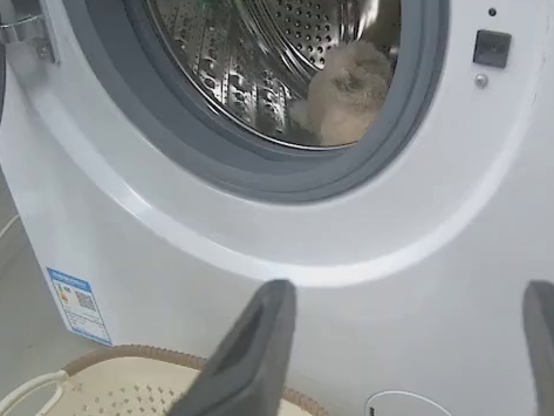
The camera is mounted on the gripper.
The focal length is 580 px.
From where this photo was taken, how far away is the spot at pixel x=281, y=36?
approx. 0.88 m
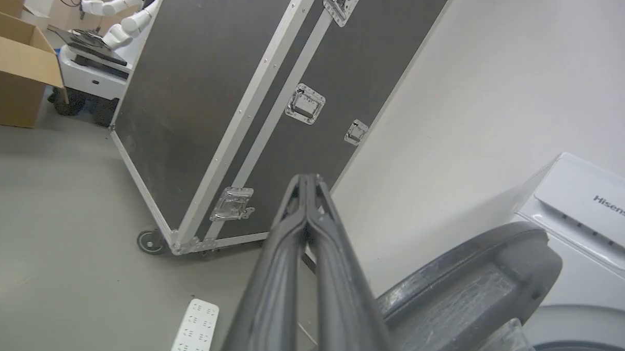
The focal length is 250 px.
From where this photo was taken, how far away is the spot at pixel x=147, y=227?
approx. 1.07 m
